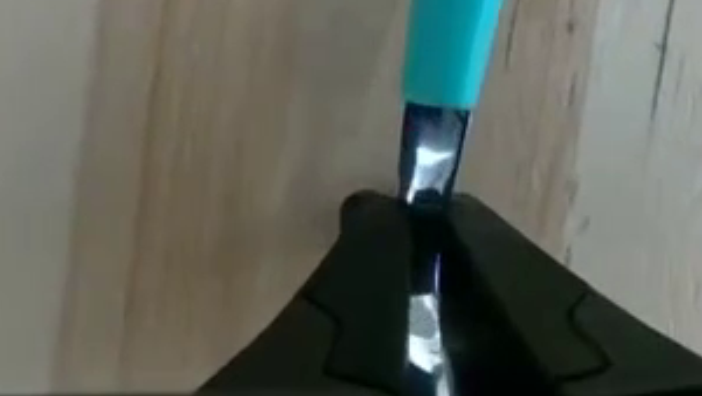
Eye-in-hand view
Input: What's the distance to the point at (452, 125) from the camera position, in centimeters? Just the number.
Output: 9.8
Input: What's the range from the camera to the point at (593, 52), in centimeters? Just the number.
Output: 10.8
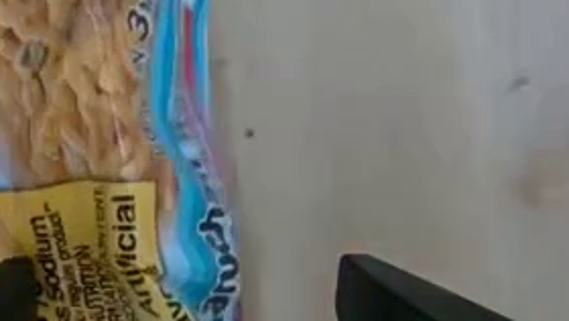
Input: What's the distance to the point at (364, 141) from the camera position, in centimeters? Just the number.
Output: 13.3
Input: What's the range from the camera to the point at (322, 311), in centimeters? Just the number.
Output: 13.0
